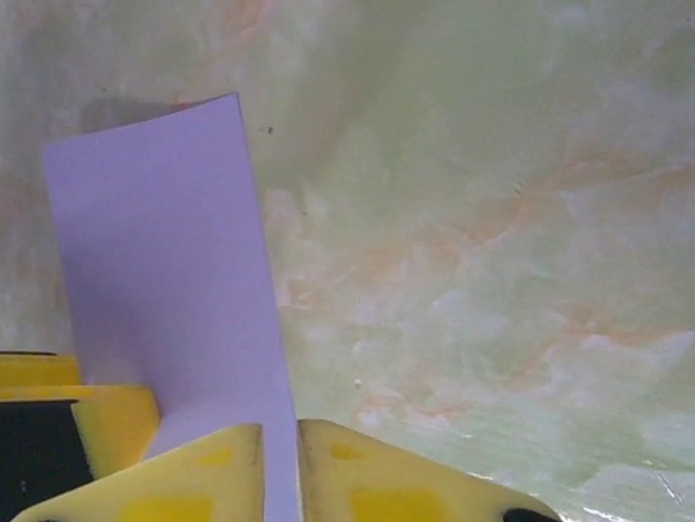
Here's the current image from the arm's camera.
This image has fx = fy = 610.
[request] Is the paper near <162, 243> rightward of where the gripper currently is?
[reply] nope
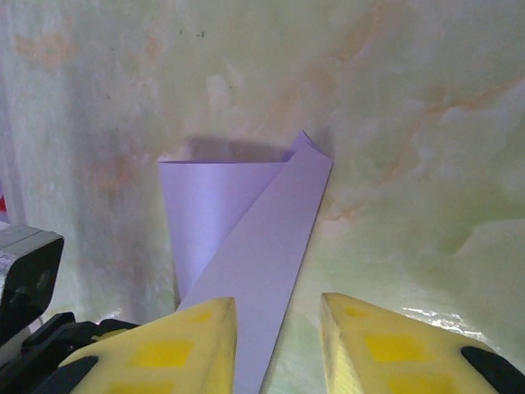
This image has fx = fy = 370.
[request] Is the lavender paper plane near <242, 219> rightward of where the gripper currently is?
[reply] nope
